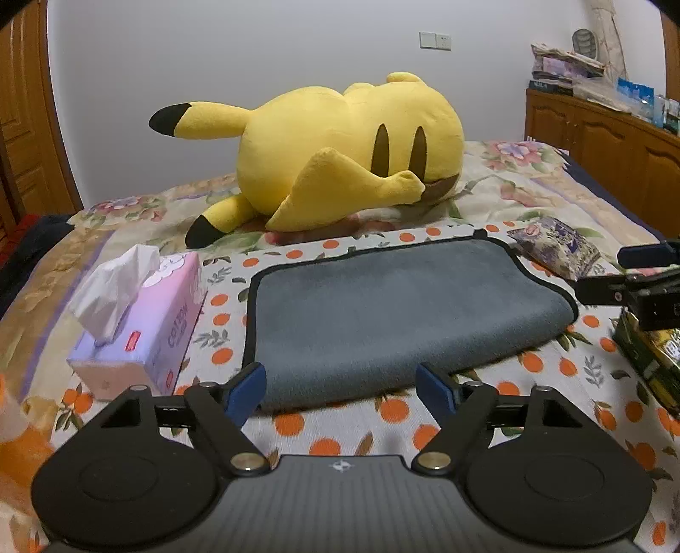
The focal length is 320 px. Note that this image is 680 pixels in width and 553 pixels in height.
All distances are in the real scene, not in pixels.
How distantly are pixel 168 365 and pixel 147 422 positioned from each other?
189 mm

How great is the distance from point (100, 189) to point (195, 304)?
1.65 metres

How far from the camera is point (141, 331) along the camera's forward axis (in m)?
0.21

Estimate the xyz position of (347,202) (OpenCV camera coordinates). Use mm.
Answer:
(5, -125, 415)

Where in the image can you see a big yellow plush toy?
(340, 149)

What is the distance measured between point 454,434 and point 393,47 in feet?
5.43

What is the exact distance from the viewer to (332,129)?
421 millimetres

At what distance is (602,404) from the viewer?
187 millimetres

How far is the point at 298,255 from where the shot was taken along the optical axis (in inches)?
15.70

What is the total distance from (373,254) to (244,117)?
0.984 ft

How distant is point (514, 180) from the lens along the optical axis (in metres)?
0.64

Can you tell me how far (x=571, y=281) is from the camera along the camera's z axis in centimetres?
31.1

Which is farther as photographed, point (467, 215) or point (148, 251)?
point (467, 215)

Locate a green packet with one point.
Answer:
(650, 353)

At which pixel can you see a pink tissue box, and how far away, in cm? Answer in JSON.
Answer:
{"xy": [140, 323], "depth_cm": 21.8}

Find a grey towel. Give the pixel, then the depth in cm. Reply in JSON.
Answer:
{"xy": [383, 311], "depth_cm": 28.1}

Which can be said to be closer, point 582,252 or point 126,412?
point 126,412

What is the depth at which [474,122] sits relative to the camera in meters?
1.44

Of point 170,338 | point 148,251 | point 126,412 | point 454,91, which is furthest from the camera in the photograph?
point 454,91

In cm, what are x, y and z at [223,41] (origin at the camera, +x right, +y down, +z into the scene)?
(-54.9, -115.9, 101.2)

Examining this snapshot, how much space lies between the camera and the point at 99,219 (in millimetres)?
572
